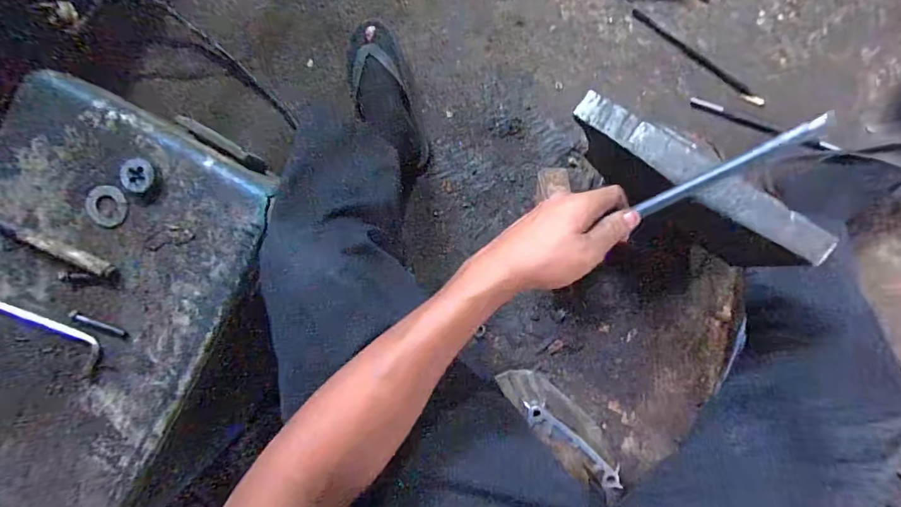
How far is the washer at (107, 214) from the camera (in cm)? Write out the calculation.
Edge pixels: (84, 206), (128, 206)
True span ≈ 4.7 cm
Span in the image = 128 − 84 = 44 px
Focal length ≈ 450 px
Distance from the camera = focal length × true span / span in the image = 450 × 4.7 / 44 = 48.1 cm
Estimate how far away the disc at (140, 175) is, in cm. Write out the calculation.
Edge pixels: (119, 175), (156, 175)
True span ≈ 3.9 cm
Span in the image = 156 − 119 = 37 px
Distance from the camera = focal length × true span / span in the image = 450 × 3.9 / 37 = 47.4 cm
